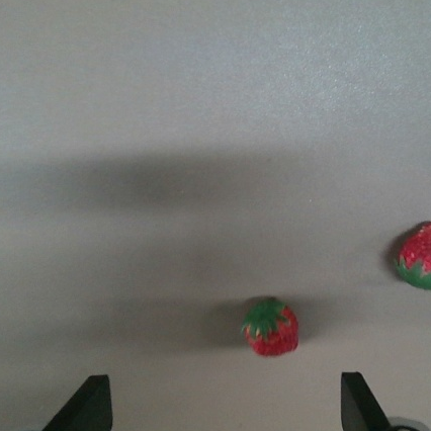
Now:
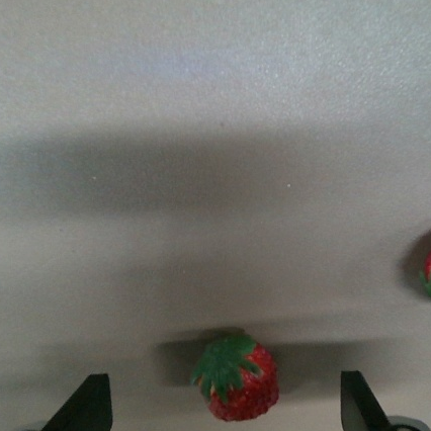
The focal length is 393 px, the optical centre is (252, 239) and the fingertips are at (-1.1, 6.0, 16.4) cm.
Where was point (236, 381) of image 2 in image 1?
[274, 327]
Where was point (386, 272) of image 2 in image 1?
[372, 260]
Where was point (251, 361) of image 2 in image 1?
[283, 316]
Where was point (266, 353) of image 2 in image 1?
[291, 312]
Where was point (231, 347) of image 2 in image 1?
[269, 306]
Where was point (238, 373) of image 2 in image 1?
[275, 322]
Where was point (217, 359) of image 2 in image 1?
[260, 313]
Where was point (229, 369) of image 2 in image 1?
[268, 320]
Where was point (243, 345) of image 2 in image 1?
[277, 305]
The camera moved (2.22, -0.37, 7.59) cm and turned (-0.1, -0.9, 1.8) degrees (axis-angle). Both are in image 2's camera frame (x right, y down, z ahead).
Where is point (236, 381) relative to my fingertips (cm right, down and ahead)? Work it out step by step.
Match in image 1: (274, 327)
Lens distortion: small
Without the rotation = (274, 327) rotated by (0.1, 0.9, -1.8) degrees = (283, 326)
Parallax in y = 326 - 381 = -55 px
Pixels from centre = 326 - 239 = 87 px
Depth = (focal length × move down - pixels from centre × move ahead) / parallax = (393 × (-0.37) - 87 × 7.59) / (-55) = (-145.41 - 660.33) / (-55) = -805.74 / (-55) = 14.6 cm
Right of the camera = (x - centre x) × depth / focal length = (236 - 252) × 14.6 / 393 = -0.6 cm
Down from the camera = (y - centre y) × depth / focal length = (381 - 239) × 14.6 / 393 = 5.3 cm
From the fingertips = (right, down, depth) - fingertips = (-0.6, 5.3, 14.6) - (-1.1, 6.0, 16.4) = (0.5, -0.7, -1.8) cm
Between the fingers? yes
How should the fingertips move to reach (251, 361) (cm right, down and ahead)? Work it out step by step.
Match in image 1: (283, 316)
Lens distortion: small
Without the rotation = (283, 316) rotated by (0.1, 0.9, -1.8) degrees = (292, 314)
Parallax in y = 314 - 361 = -47 px
Pixels from centre = 314 - 239 = 75 px
Depth = (focal length × move down - pixels from centre × move ahead) / parallax = (393 × (-0.37) - 75 × 7.59) / (-47) = (-145.41 - 569.25) / (-47) = -714.66 / (-47) = 15.2 cm
Right of the camera = (x - centre x) × depth / focal length = (251 - 252) × 15.2 / 393 = 0.0 cm
Down from the camera = (y - centre y) × depth / focal length = (361 - 239) × 15.2 / 393 = 4.7 cm
From the fingertips = (right, down, depth) - fingertips = (0.0, 4.7, 15.2) - (-1.1, 6.0, 16.4) = (1.1, -1.3, -1.2) cm
Between the fingers? maybe
